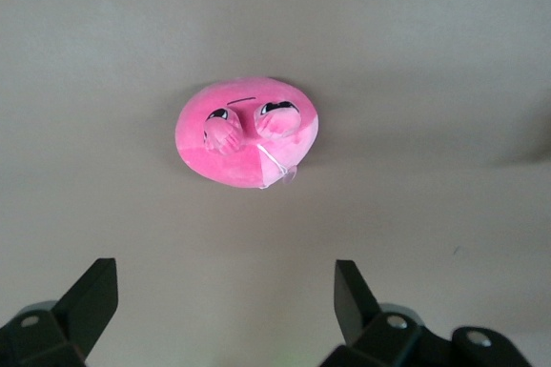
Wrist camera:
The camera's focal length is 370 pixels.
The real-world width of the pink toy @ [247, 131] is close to 17 centimeters.
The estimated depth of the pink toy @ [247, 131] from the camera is 43 centimeters.
